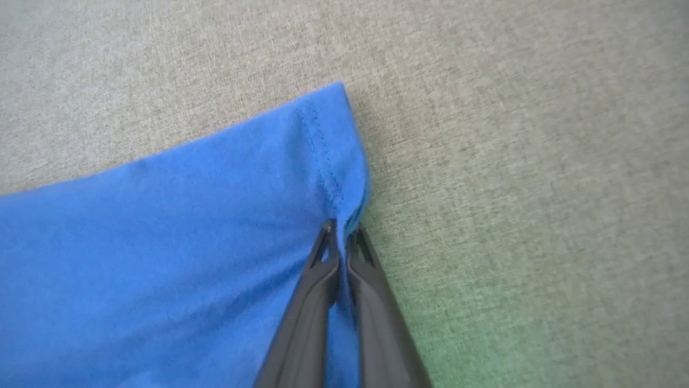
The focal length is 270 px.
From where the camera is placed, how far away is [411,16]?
11.0cm

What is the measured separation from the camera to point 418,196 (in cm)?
9.8

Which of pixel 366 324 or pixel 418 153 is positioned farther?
pixel 418 153

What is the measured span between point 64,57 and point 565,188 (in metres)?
0.25

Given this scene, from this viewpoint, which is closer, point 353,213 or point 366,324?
point 366,324

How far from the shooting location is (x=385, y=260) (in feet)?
0.32

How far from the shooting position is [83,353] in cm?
9.6

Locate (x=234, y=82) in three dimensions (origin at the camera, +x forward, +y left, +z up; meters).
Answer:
(0.116, 0.048, 0.048)

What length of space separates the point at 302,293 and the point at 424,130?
0.239 ft

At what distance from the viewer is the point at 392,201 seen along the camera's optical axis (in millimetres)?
99

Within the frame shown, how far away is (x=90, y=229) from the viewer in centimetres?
10.6

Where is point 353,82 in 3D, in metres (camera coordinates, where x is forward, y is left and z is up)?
(0.108, -0.004, 0.045)

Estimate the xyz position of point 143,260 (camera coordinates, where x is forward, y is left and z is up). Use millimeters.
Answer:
(101, 78, -27)

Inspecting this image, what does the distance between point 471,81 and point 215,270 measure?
0.12m

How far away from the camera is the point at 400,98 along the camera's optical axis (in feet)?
0.34

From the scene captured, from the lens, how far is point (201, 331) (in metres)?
0.10

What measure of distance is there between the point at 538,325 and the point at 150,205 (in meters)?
0.15

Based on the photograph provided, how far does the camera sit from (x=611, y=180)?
90 mm

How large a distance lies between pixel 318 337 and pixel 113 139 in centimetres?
13.3

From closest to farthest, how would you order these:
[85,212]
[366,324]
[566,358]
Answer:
[366,324]
[566,358]
[85,212]

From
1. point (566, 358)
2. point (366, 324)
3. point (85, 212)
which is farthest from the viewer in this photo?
point (85, 212)

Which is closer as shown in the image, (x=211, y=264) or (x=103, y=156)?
(x=211, y=264)

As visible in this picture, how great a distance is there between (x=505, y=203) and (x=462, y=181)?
17 mm
